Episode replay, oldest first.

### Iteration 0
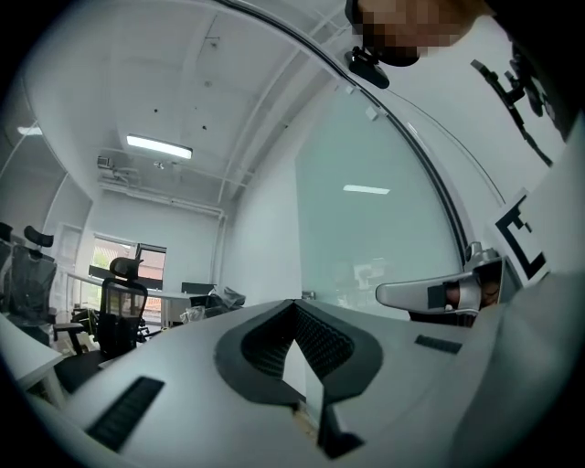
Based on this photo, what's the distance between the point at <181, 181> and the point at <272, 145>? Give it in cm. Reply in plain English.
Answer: The 3D distance between the point at <181, 181> and the point at <272, 145> comes to 267cm.
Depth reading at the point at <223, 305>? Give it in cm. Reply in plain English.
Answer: The point at <223, 305> lies at roughly 152cm from the camera.

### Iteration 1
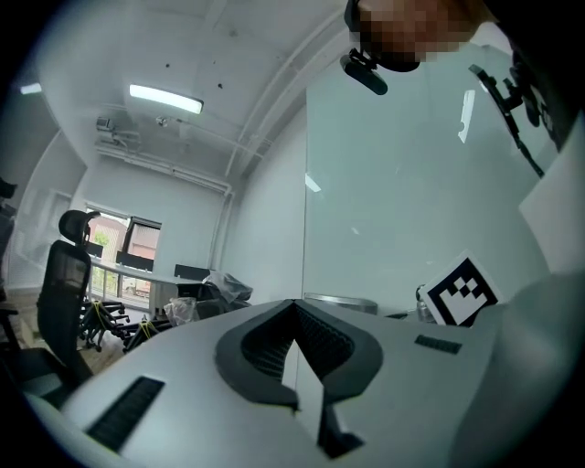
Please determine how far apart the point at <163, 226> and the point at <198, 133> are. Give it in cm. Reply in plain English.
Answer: The vector from the point at <163, 226> to the point at <198, 133> has a length of 210cm.
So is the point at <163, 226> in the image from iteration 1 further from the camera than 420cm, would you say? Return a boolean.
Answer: false
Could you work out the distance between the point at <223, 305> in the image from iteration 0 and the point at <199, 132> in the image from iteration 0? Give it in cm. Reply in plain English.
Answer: The real-world distance between the point at <223, 305> in the image from iteration 0 and the point at <199, 132> in the image from iteration 0 is approximately 308cm.
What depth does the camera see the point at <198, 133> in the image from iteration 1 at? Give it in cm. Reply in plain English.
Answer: The distance from the camera to the point at <198, 133> in the image from iteration 1 is 226cm.
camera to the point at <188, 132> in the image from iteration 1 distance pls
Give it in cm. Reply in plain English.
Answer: In camera coordinates, the point at <188, 132> in the image from iteration 1 has a depth of 214cm.
